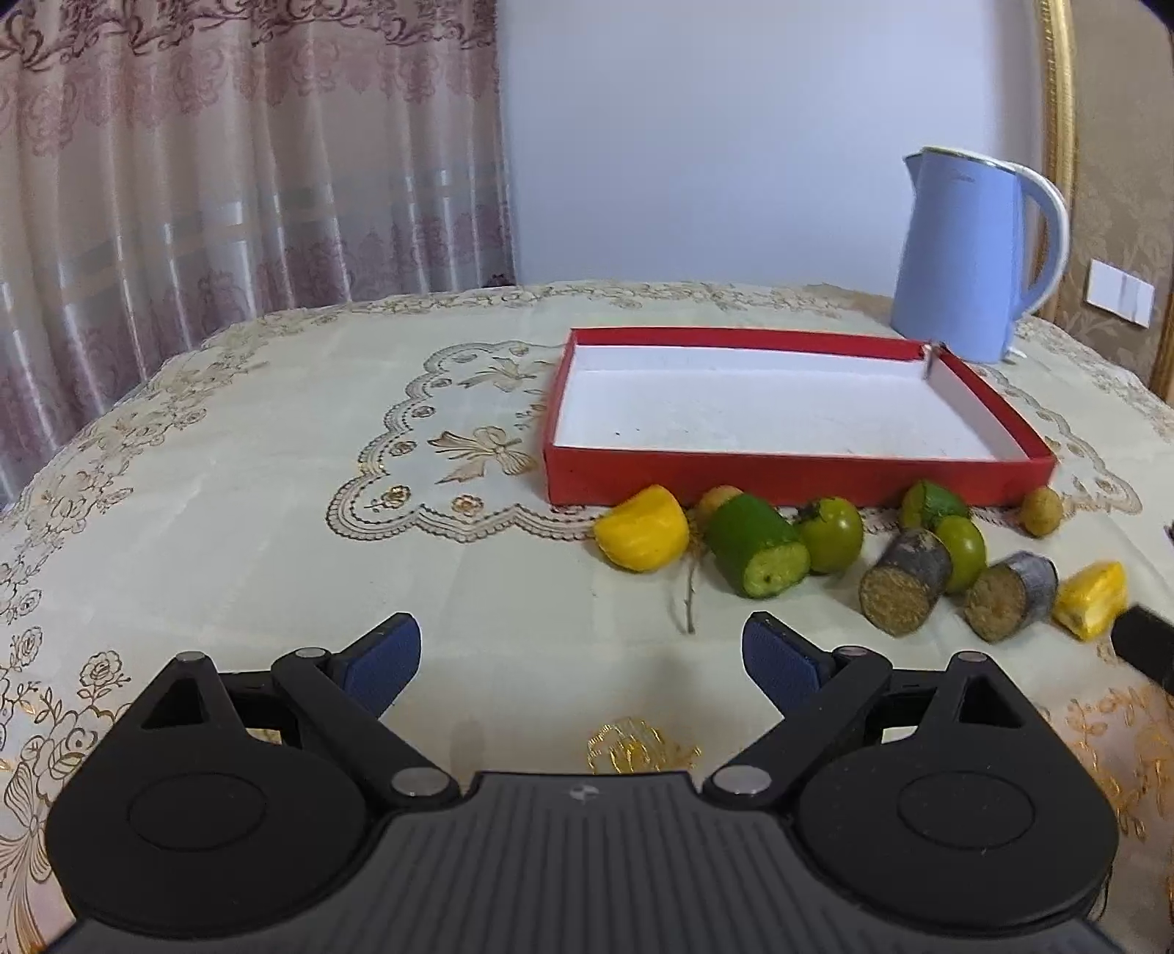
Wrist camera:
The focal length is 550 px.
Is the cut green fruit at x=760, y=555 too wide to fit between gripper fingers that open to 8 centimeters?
nope
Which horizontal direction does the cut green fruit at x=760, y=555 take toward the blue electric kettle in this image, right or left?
right
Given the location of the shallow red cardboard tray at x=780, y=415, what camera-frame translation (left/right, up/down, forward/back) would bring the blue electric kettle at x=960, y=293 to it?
26.3 centimeters to the left, 15.6 centimeters down, 9.7 centimeters back
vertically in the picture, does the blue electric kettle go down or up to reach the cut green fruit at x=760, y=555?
down
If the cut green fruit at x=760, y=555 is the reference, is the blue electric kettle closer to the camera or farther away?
farther
